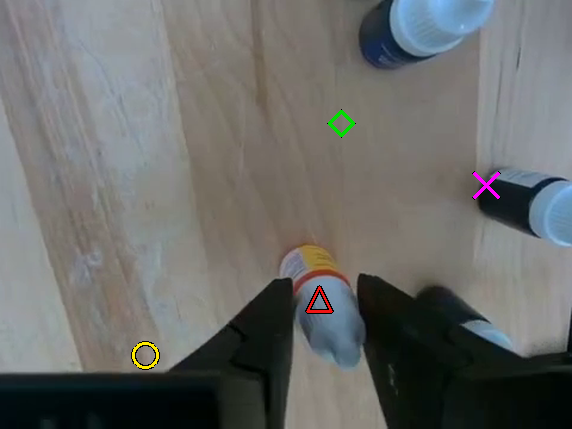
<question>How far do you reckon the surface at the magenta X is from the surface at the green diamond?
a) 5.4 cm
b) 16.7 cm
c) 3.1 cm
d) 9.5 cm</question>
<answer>a</answer>
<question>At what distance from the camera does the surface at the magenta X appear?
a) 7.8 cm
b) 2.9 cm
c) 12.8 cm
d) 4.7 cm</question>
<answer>c</answer>
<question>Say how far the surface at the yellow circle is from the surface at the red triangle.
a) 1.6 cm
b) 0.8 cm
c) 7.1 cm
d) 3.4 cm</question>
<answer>c</answer>
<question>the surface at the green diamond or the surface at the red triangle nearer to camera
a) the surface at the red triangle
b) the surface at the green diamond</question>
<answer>a</answer>
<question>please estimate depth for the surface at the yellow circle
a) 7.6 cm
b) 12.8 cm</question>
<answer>b</answer>
